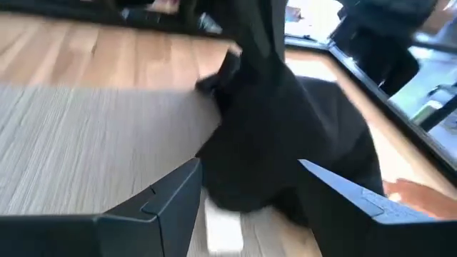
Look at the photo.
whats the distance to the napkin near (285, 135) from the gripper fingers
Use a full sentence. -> From the end effector fingertips to the napkin near (285, 135) it is 9.0 cm.
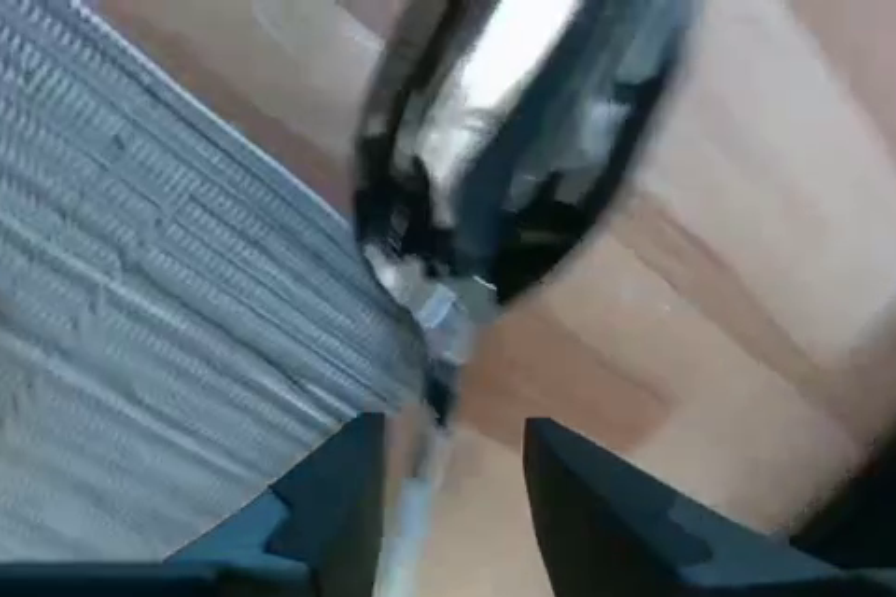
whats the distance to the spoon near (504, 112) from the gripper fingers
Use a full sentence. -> From the end effector fingertips to the spoon near (504, 112) it is 5.6 cm.
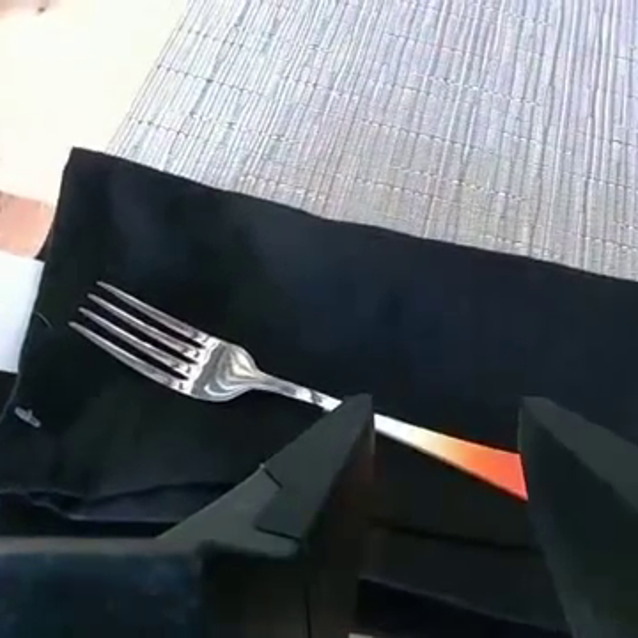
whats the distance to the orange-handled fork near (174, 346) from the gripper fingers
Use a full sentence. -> From the end effector fingertips to the orange-handled fork near (174, 346) it is 11.3 cm.
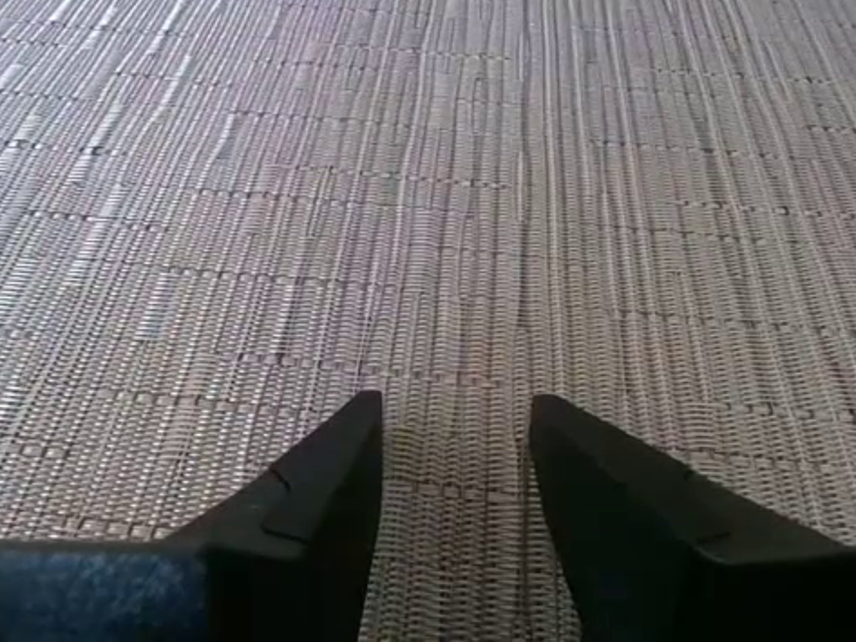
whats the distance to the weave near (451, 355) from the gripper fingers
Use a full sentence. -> From the end effector fingertips to the weave near (451, 355) it is 2.6 cm.
